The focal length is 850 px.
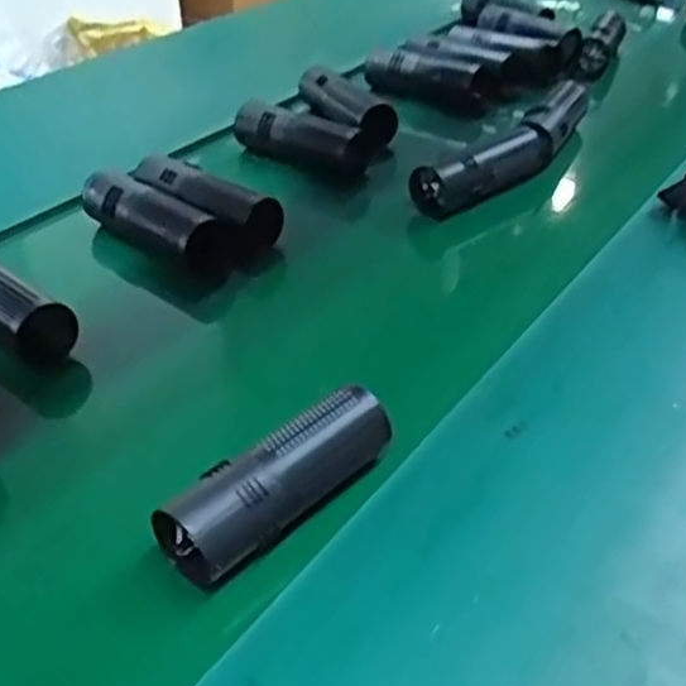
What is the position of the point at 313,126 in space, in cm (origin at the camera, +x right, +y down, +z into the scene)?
(-3.3, -25.6, 103.1)

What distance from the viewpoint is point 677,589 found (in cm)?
49.8

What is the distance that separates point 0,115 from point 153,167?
129.2 cm

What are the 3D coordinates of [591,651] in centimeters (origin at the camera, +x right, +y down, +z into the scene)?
(14.1, 17.4, 46.5)

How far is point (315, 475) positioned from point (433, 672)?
0.479 feet

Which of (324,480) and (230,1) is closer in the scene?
(324,480)

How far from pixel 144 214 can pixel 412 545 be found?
474mm

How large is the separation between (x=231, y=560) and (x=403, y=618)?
107mm

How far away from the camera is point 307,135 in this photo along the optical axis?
102.6 cm

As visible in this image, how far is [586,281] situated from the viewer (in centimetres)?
82.8

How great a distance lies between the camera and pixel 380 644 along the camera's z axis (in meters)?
0.473

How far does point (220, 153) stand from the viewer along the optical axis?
1.074 metres

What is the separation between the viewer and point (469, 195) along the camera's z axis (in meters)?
0.958

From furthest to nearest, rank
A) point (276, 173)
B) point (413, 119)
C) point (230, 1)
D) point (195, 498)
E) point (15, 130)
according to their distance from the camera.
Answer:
point (230, 1) → point (15, 130) → point (413, 119) → point (276, 173) → point (195, 498)

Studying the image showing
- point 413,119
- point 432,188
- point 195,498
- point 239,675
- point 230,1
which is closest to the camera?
point 239,675

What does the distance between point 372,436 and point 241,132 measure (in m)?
0.621

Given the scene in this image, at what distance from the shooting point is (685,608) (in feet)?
1.586

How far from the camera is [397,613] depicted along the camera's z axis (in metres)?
0.491

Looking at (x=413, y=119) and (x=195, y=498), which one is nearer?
(x=195, y=498)

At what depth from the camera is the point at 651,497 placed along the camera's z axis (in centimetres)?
57.6

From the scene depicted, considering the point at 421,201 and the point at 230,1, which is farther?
the point at 230,1

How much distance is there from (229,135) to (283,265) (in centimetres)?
28.6

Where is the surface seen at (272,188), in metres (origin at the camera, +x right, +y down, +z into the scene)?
(-0.085, -0.187, 1.054)
